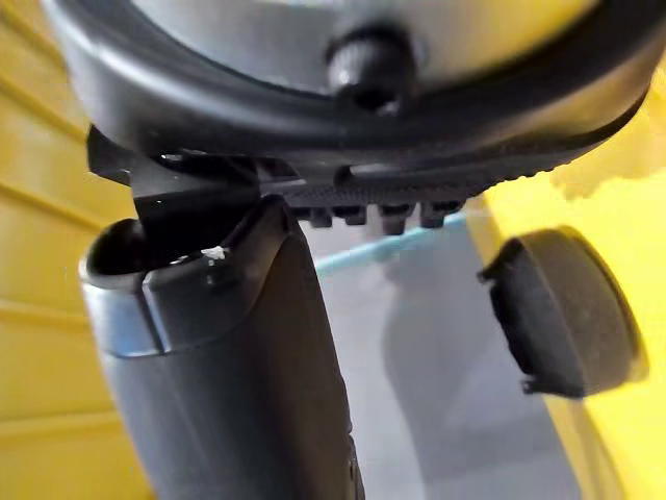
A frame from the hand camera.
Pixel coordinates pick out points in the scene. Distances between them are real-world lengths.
Prompt: Measure how far pixel (583, 370) and pixel (149, 105) are from each other.
Response: About 25.8 centimeters.

Prompt: How much distance separates the camera from pixel (149, 105)?
Response: About 5.7 centimeters.

Prompt: In this picture, how far from the camera is pixel (295, 448)?
Response: About 6.9 centimeters.

Prompt: Please compute the straight-line distance between pixel (624, 265) and pixel (295, 384).
Response: About 20.8 centimeters.

Prompt: Determine the additional camera distance of pixel (583, 370) over pixel (193, 477).
Response: About 13.9 centimeters.

Prompt: How much more depth does pixel (624, 265) have than pixel (295, 384)?
Response: About 11.2 centimeters.

Prompt: I'd like the distance from the camera to pixel (160, 436).
Response: About 6.0 centimeters.

